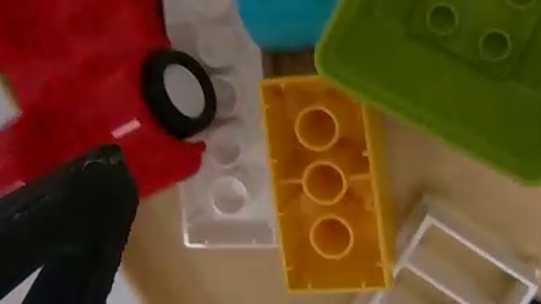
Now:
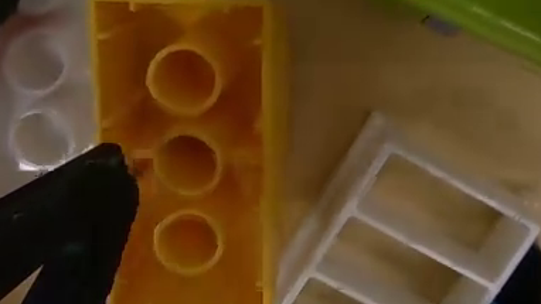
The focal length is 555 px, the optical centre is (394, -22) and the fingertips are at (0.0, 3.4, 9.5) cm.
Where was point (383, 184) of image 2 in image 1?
[427, 247]
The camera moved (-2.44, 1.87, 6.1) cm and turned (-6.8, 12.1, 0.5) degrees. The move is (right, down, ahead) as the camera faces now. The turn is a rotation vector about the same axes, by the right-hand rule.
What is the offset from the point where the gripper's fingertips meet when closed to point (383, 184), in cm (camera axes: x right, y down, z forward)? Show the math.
Match in image 1: (427, 247)
Lens distortion: small
Corrected for the turn = (427, 247) rotated by (6.8, -12.1, -0.5) degrees = (312, 172)
Shift in x = 312 - 383 = -71 px
Pixels from centre = 312 - 394 = -82 px
Depth = (focal length · move right - pixels from centre · move ahead) / shift = (555 · (-2.44) - (-82) · 6.1) / (-71) = (-1354.2 - (-500.2)) / (-71) = -854 / (-71) = 12.0 cm
Right of the camera = (x - centre x) · depth / focal length = (383 - 394) · 12.0 / 555 = -0.2 cm
Down from the camera = (y - centre y) · depth / focal length = (184 - (-22)) · 12.0 / 555 = 4.5 cm
From the fingertips = (right, down, depth) - fingertips = (-0.2, 4.5, 12.0) - (0.0, 3.4, 9.5) = (-0.2, 1.1, 2.5) cm
Between the fingers? no
